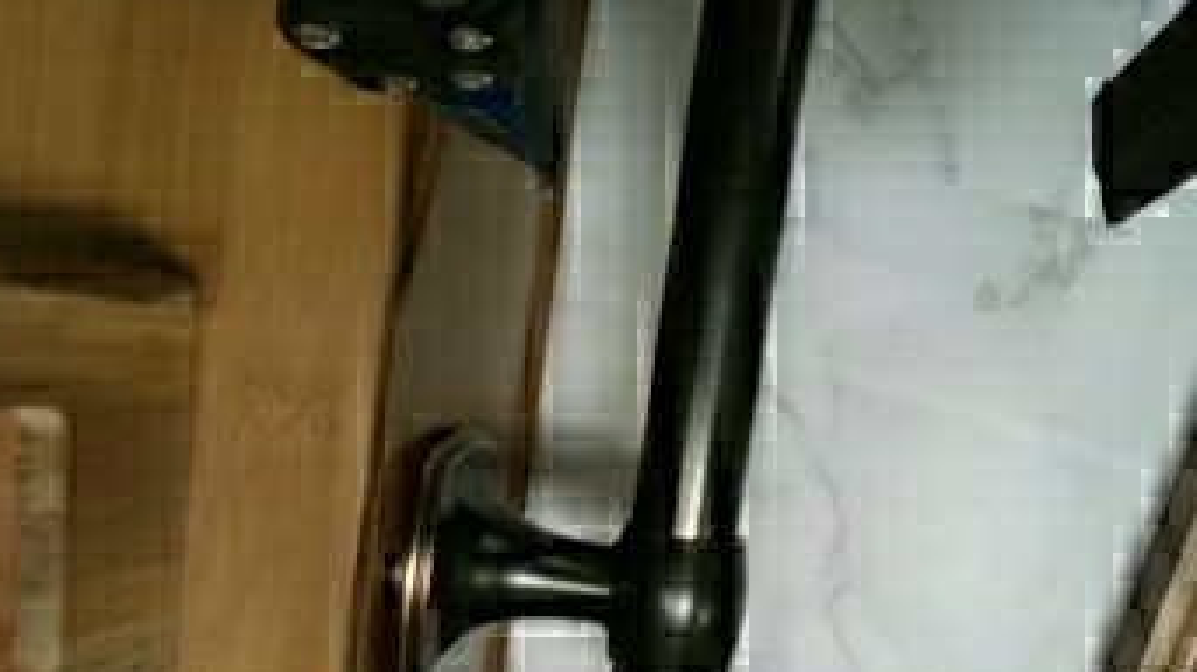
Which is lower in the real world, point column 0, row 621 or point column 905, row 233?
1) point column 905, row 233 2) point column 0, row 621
1
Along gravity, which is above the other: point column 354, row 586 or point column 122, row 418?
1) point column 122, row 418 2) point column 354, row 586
1
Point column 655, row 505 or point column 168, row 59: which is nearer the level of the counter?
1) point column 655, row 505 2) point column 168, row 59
1
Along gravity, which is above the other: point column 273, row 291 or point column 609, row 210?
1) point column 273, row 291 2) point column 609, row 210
1
